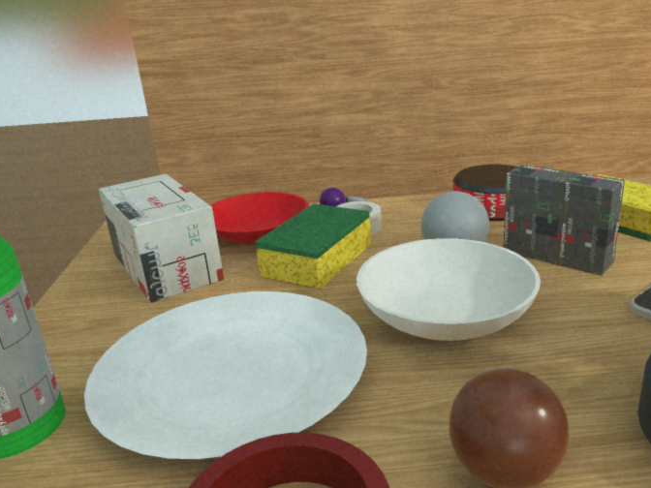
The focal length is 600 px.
<question>Give me the range from the camera to the plate seen at (225,374).
A) 68.0 cm B) 39.0 cm</question>
<answer>B) 39.0 cm</answer>
<question>depth of the spot at (366,15)
A) 85.8 cm B) 45.5 cm</question>
<answer>A) 85.8 cm</answer>
<question>Not the pixel distance, the real one: how far is the bowl seen at (448,288) from the ball seen at (509,429)?
A) 11.9 cm B) 6.7 cm C) 37.7 cm D) 21.2 cm</question>
<answer>D) 21.2 cm</answer>
<question>What's the depth of the ball seen at (509,429) in this frame?
A) 16.1 cm B) 26.1 cm</question>
<answer>B) 26.1 cm</answer>
<question>Tell me how far into the scene the spot at (405,406) sits, measured from the camera.
A) 35.1 cm B) 22.5 cm</question>
<answer>A) 35.1 cm</answer>
<question>how much further back is the spot at (313,184) compared to the spot at (173,482)
A) 253.8 cm B) 32.6 cm C) 64.6 cm D) 128.0 cm</question>
<answer>C) 64.6 cm</answer>
<question>Work out how far the bowl seen at (448,288) is from the camera's viewpoint.
A) 14.8 cm B) 46.7 cm C) 26.3 cm</question>
<answer>B) 46.7 cm</answer>
